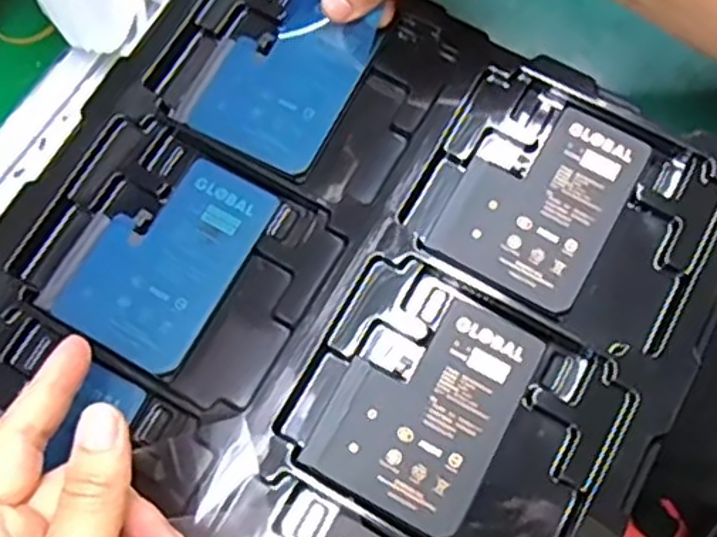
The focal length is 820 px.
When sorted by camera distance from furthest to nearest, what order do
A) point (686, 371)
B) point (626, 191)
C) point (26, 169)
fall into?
point (26, 169) → point (626, 191) → point (686, 371)

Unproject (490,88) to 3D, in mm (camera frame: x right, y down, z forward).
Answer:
(59, -81, 368)

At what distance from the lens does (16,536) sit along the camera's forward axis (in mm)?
261

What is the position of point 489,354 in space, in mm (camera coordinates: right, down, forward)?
(53, 35, 334)

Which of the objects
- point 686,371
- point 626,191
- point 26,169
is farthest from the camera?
point 26,169

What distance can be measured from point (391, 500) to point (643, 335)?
121mm

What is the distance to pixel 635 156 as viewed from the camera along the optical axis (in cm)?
35.8

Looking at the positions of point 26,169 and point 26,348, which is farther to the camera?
point 26,169

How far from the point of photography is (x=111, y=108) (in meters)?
0.363

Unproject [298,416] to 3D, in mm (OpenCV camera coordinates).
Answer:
(-24, 59, 328)

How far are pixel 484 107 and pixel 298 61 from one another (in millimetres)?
87

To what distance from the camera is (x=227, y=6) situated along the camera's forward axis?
38.2 centimetres

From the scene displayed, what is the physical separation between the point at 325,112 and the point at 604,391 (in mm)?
167

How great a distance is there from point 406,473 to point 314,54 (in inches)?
7.47

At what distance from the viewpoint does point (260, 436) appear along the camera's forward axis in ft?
1.057

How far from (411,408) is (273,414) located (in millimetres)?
55

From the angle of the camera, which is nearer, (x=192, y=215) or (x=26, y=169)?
(x=192, y=215)

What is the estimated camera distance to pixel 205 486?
31.6cm

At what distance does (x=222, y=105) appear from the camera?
0.368m

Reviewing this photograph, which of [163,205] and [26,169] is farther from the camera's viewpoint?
[26,169]

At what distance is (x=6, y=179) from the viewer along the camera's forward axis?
41.7 cm

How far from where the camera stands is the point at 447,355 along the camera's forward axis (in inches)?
13.15

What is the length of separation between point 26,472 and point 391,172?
184mm
